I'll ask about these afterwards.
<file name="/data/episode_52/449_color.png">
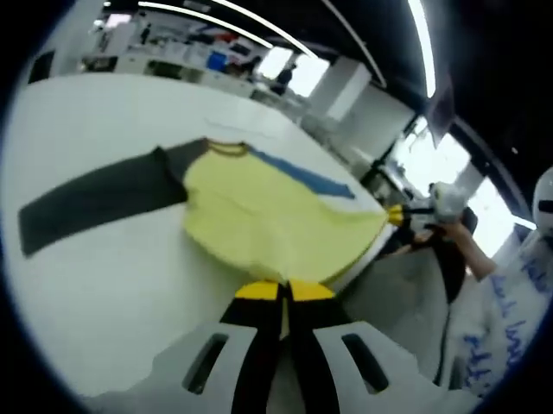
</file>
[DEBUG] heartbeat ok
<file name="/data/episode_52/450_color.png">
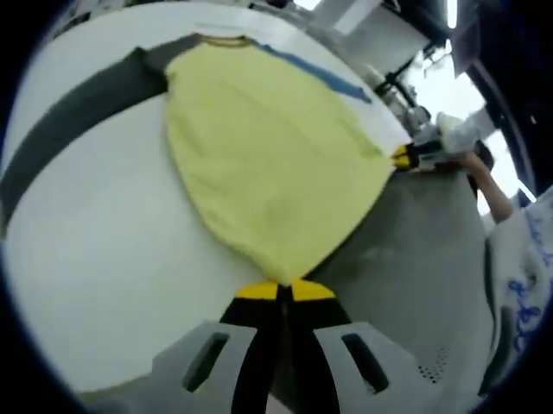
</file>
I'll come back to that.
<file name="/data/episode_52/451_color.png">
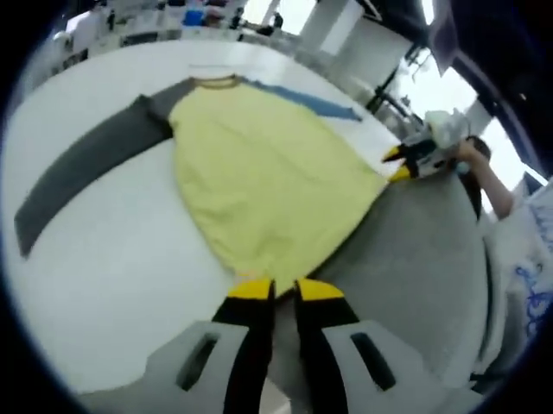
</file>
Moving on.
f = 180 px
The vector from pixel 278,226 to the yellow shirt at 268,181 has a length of 6.3 cm.
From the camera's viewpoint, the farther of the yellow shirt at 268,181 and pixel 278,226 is the yellow shirt at 268,181.
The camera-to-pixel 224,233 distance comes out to 16.9 cm.
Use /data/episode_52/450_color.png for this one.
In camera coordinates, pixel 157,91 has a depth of 14.3 cm.
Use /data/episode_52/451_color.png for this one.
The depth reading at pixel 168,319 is 10.5 cm.
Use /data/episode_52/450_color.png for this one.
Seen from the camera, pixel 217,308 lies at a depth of 10.6 cm.
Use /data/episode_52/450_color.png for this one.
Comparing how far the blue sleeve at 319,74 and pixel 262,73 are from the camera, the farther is the blue sleeve at 319,74.
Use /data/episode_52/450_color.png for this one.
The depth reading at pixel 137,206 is 10.4 cm.
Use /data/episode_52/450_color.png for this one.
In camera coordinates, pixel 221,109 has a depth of 17.1 cm.
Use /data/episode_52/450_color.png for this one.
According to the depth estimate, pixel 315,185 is 18.8 cm from the camera.
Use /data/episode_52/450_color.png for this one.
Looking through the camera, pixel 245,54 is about 26.3 cm away.
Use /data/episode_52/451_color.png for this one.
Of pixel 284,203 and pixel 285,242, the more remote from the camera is pixel 284,203.
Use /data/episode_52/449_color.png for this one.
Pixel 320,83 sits 397.3 cm from the camera.
